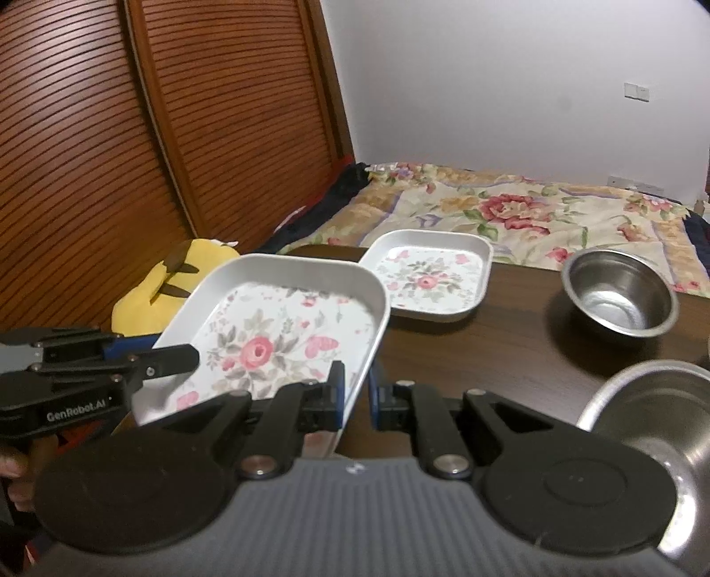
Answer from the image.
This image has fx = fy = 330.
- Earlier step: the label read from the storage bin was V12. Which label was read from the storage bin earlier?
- The storage bin's label was V12.
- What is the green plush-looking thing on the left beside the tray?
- It's yellow, not green.
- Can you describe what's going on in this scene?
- A black gripper labelled GenRobot.AI is at a white floral tray above a dark wooden table, with a smaller matching tray and two metal bowls also in view. Behind the table are a bed with a flowery cover, a brown slatted wooden panel and a plain pale wall.
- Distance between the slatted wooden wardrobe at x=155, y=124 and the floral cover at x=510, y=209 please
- 42.6 in
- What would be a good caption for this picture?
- A black gripper handles a flower-patterned tray at a dark table in a bedroom.
